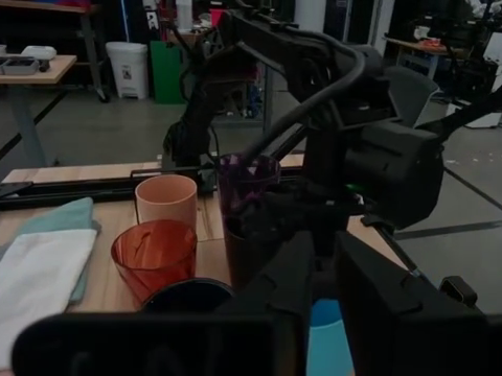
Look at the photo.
The left/right displacement of the black cup at (195, 296) relative to the tool tip is 0.12 m left.
Ignoring sideways offset, the black cup at (195, 296) is ahead of the fingertips along the approach axis by 0.21 m.
